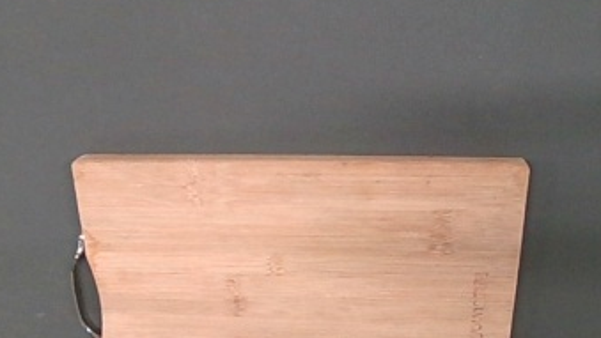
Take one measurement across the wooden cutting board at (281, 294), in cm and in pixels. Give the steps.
Actual size ≈ 32.3 cm
Edges: (100, 293), (513, 297)
Size in the image = √((513 − 100)² + (297 − 293)²) = 413 px
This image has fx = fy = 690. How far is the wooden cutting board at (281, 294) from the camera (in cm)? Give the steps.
Distance from the camera = focal length × actual size ÷ size in the image = 690 × 32.3 ÷ 413 = 54.0 cm
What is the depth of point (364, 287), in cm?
52.6
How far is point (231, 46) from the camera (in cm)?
47.5
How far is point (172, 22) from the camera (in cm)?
47.2
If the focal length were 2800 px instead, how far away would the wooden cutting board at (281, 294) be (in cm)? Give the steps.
Distance from the camera = focal length × actual size ÷ size in the image = 2800 × 32.3 ÷ 413 = 219.0 cm
